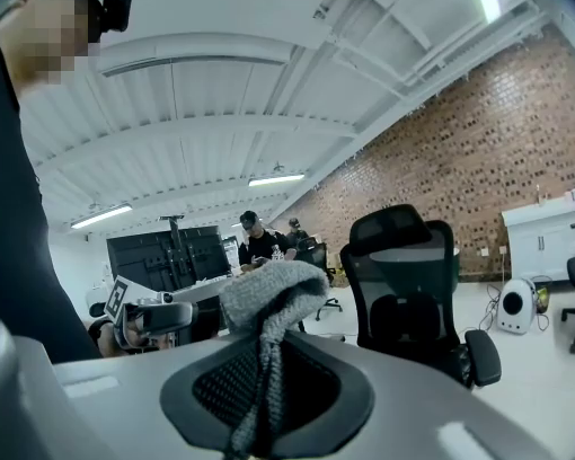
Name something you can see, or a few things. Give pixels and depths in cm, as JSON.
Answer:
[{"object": "grey cloth", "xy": [270, 294], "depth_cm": 8.8}, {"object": "chair", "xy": [409, 294], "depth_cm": 62.5}]

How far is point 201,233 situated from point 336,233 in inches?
120.27

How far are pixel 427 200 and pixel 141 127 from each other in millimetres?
3866

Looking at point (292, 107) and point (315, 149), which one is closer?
point (292, 107)

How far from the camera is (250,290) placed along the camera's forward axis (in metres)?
0.088

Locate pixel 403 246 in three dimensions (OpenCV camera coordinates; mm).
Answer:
(501, 62, 667)

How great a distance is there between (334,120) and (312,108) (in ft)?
1.865

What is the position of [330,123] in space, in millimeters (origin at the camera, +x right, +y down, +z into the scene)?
(750, -1812, 2661)

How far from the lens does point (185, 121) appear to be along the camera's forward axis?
1671 mm

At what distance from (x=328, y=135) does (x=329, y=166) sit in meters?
0.757

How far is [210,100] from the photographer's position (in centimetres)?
158.7

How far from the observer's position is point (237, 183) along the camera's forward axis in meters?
3.628

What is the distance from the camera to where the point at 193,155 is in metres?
2.356

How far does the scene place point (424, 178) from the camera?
7.026 ft

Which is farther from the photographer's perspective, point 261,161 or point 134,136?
point 261,161

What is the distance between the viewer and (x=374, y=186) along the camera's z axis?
9.602ft

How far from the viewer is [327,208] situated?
4.072 metres

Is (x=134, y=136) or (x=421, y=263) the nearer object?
(x=421, y=263)
